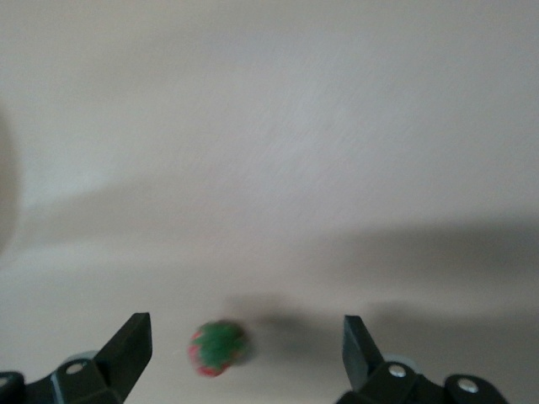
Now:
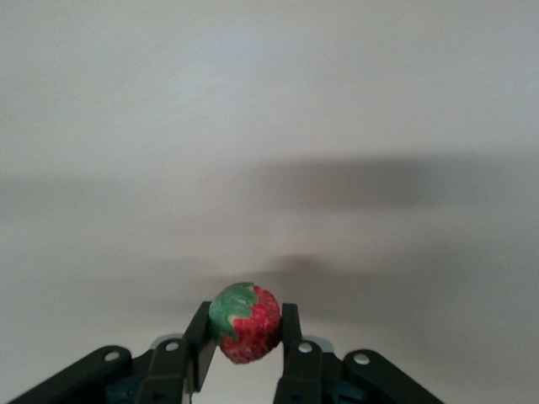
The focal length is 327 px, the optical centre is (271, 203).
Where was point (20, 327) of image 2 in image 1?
[276, 292]
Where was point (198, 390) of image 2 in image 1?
on the gripper
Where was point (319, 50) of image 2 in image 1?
out of view
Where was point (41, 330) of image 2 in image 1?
[302, 294]
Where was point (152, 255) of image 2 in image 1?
[457, 174]
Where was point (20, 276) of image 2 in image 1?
[280, 226]
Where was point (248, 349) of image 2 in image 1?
moved
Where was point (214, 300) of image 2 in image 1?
moved
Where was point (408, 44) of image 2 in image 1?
out of view
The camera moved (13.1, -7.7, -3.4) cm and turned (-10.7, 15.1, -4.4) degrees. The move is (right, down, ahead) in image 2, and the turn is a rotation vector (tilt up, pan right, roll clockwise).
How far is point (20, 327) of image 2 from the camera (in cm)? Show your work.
In image 1: (276, 292)
Lens distortion: small
With the camera's turn undone = (276, 292) rotated by (10.7, -15.1, 4.4) degrees = (185, 227)
Parallax in x = 185 - 20 = 165 px
Pixels from centre = 185 - 271 = -86 px
Depth = (focal length · move right - pixels from centre · move ahead) / parallax = (327 · 13.1 - (-86) · (-3.4)) / 165 = (4283.7 - 292.4) / 165 = 3991.3 / 165 = 24.2 cm
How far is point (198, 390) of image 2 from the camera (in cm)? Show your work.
In image 1: it moves with the camera, so can't triangulate
Depth ≈ 12.6 cm
